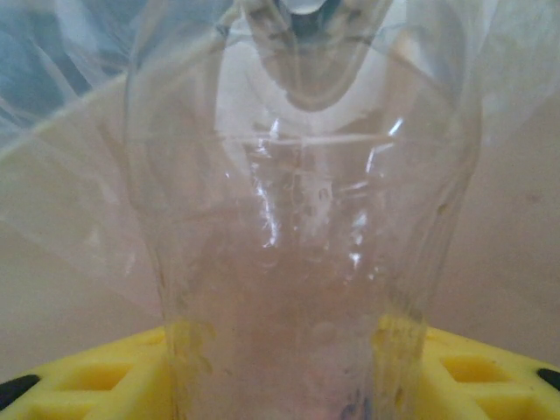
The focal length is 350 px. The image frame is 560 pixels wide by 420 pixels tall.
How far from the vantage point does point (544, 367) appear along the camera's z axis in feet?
0.21

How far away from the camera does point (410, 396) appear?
0.07 meters

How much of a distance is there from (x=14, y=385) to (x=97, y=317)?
6.3cm

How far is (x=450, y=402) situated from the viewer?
5.5 cm

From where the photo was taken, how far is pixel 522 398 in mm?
57

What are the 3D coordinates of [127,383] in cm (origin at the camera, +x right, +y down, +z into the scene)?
(-2.7, 3.1, 6.1)

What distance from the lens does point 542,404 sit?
0.06 meters

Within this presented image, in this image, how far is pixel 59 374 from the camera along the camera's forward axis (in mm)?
64

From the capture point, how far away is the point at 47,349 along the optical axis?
113 mm

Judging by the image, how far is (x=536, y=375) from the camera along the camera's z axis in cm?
6.1

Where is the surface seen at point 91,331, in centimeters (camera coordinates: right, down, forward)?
(-6.7, 4.3, 12.0)

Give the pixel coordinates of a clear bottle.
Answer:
(297, 263)
